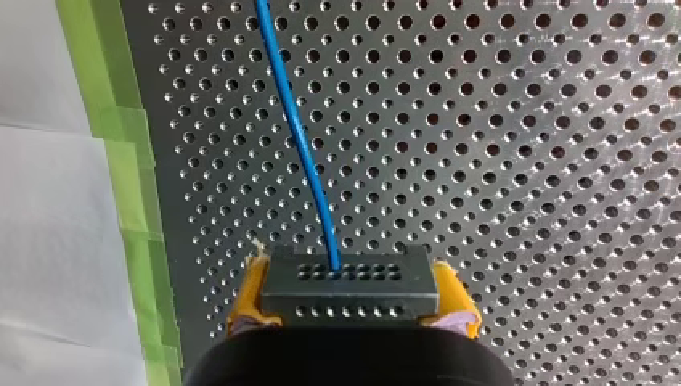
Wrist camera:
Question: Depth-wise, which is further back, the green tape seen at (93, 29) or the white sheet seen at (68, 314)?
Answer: The white sheet.

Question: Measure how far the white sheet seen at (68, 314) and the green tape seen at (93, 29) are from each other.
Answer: 30.0 cm.

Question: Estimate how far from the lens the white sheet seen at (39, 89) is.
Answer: 37.6 cm.

